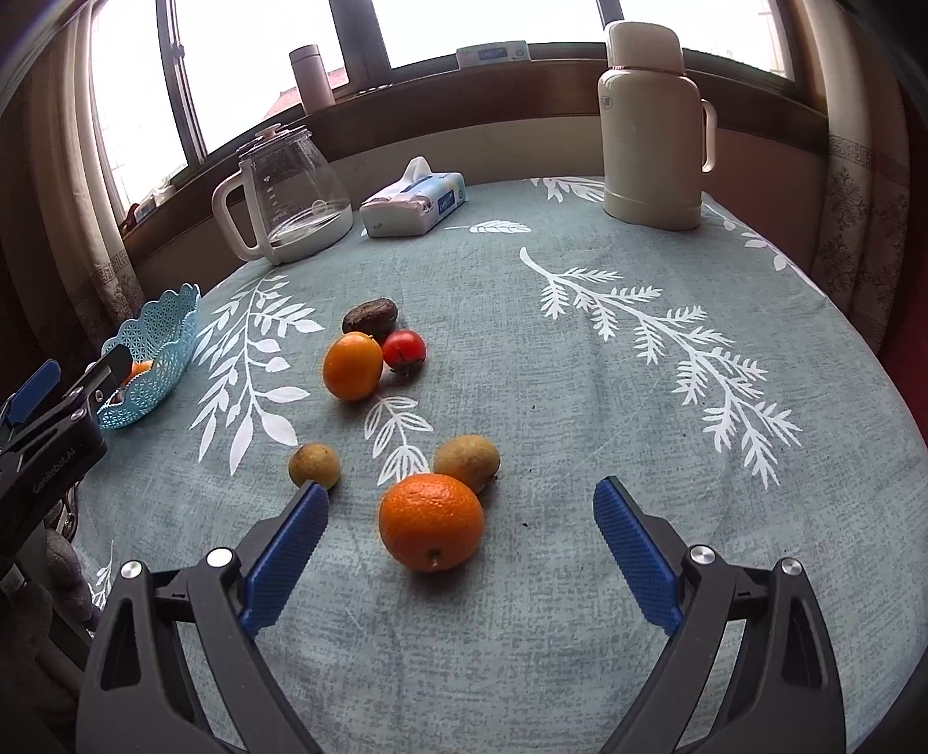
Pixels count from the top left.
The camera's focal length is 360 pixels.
- Considering only width, is the red fruit located at (404, 349) narrow enough to pass between fingers opened to 5 cm?
= yes
- If the tissue pack were slid to the red fruit located at (404, 349), which way would it move in the image, down or up?
= down
- Which way, closer to the camera or farther from it, must the red fruit located at (404, 349) be carried to arrive at the light blue lattice basket located at (162, 336)?
= farther
- in this photo, which way does the light blue lattice basket located at (162, 336) have to slide to end up at the tissue pack: right or left?
= right
- Is the tissue pack closer to the camera than the red fruit located at (404, 349)? Answer closer if so, farther if not.
= farther
- To bring the light blue lattice basket located at (162, 336) to the red fruit located at (404, 349), is the motion to the right or to the left in the image?
= right
